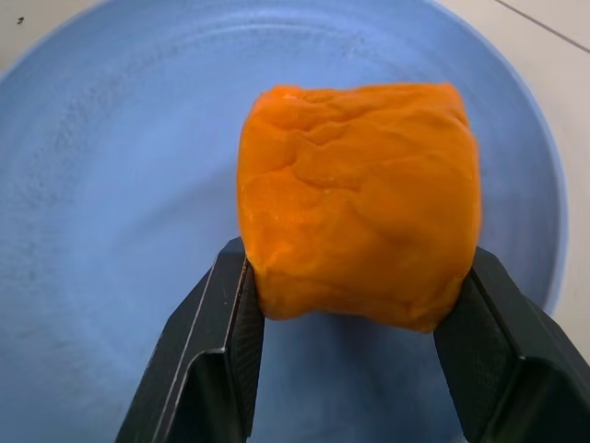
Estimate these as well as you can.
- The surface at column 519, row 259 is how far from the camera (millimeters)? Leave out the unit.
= 115
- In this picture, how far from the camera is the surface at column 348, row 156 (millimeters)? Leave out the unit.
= 74
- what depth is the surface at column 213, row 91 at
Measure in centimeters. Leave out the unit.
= 16.4
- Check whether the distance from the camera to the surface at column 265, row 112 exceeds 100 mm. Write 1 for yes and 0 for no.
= 0
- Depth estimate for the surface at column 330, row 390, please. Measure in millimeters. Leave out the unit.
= 105
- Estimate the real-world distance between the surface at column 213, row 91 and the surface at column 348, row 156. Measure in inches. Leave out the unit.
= 4.4
